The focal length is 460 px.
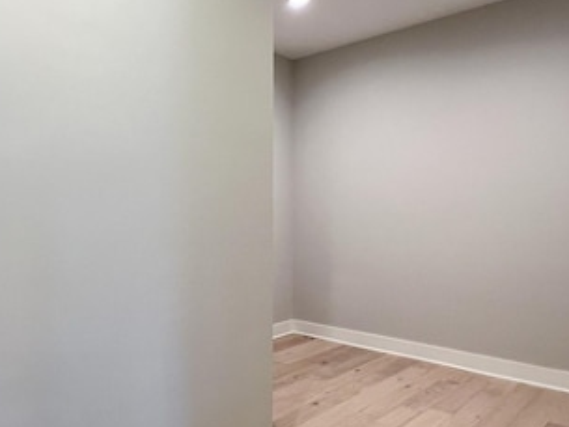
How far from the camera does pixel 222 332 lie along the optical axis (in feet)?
5.45

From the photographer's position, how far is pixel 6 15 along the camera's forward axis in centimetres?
105

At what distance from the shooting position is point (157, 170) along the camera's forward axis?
4.69ft

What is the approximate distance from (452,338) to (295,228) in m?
1.42

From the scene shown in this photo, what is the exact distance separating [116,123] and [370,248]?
8.82ft

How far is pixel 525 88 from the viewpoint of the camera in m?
3.14

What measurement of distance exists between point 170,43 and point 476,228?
2465 millimetres

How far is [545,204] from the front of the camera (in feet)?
10.1

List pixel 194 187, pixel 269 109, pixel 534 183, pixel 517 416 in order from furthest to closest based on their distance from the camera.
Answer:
pixel 534 183 → pixel 517 416 → pixel 269 109 → pixel 194 187

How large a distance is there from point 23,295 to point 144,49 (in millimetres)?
820

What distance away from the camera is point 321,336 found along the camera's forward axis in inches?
156

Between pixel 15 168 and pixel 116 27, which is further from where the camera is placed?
pixel 116 27

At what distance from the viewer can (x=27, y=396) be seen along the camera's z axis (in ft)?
3.50

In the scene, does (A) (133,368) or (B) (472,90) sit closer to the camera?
(A) (133,368)

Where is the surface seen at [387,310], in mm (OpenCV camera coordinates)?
(705, 726, 3638)

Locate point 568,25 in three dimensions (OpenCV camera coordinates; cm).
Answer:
(152, -104, 305)

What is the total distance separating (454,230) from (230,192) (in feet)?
6.90

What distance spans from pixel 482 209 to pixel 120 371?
2.63 m

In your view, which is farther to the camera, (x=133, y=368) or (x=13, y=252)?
(x=133, y=368)

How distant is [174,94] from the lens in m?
1.49

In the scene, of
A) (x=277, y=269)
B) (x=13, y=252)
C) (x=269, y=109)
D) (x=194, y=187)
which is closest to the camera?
(x=13, y=252)

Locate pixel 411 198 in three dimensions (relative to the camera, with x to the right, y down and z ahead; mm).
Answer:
(830, -94, 3518)

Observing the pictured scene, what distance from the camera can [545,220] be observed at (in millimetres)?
3085
